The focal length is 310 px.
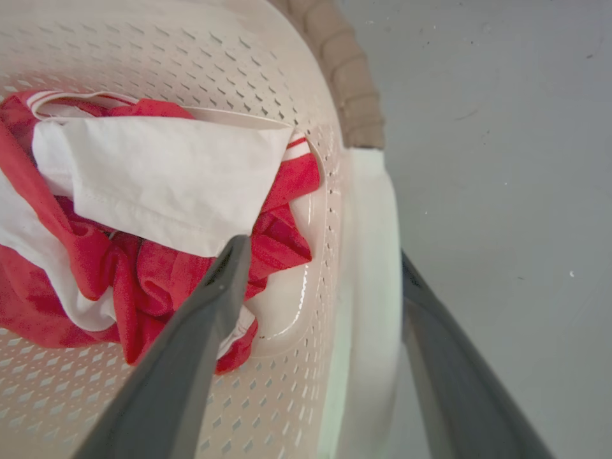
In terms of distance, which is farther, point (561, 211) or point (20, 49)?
point (561, 211)

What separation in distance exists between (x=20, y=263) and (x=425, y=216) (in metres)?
0.280

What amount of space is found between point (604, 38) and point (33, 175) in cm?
37.5

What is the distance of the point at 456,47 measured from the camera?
215mm

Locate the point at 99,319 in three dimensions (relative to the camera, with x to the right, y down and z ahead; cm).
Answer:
(-14.3, 6.2, 21.4)

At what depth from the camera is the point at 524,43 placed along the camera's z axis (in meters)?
0.208

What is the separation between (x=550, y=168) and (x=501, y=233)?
55 mm

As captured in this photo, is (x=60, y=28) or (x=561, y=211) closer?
(x=60, y=28)

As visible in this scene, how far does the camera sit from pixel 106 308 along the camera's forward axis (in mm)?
215

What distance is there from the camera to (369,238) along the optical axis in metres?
0.086

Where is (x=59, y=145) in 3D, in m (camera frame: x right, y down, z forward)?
(-0.144, -0.049, 0.178)

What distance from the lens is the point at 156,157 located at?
19.9 centimetres

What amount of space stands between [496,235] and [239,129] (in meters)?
0.199

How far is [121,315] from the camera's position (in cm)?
20.5

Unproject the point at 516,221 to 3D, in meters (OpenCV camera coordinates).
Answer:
(0.151, -0.006, 0.224)

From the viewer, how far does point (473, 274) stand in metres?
0.234

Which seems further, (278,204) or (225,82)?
(278,204)

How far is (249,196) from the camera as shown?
0.217 m

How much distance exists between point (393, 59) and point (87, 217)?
227 millimetres

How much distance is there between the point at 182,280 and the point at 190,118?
112mm

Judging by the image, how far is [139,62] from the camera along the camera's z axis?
7.12 inches
